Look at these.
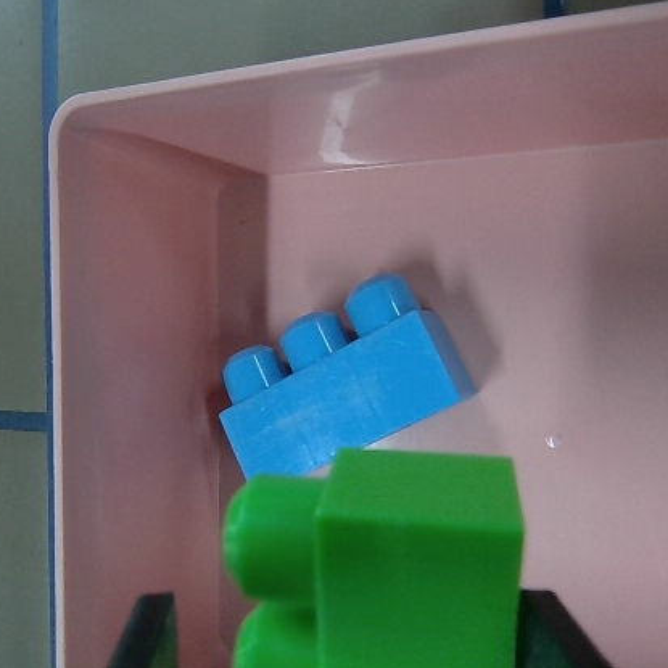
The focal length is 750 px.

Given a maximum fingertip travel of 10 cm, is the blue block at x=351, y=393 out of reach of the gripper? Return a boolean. true
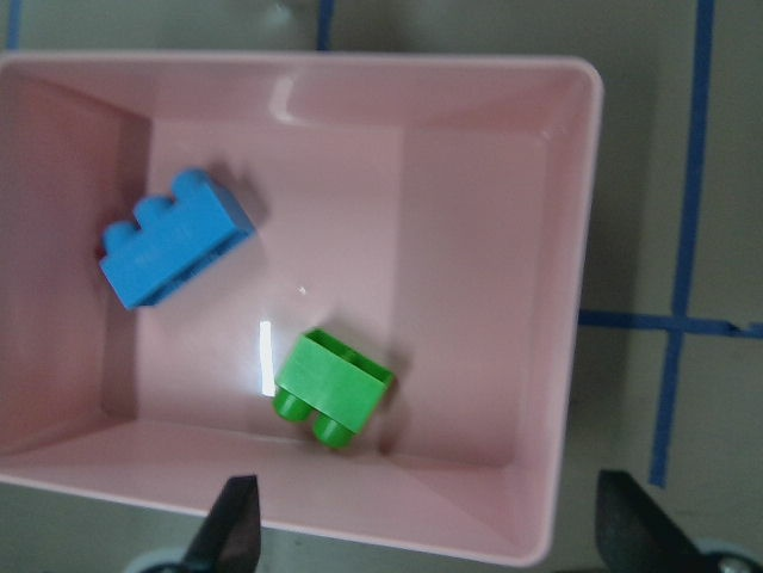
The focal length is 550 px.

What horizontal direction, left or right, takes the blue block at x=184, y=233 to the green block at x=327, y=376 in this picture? right
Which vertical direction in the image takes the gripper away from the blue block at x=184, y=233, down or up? down
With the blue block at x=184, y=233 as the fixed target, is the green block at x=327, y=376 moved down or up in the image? up
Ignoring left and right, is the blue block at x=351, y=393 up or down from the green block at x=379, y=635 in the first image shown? up
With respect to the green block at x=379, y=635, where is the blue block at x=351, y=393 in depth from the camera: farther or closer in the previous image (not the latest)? farther
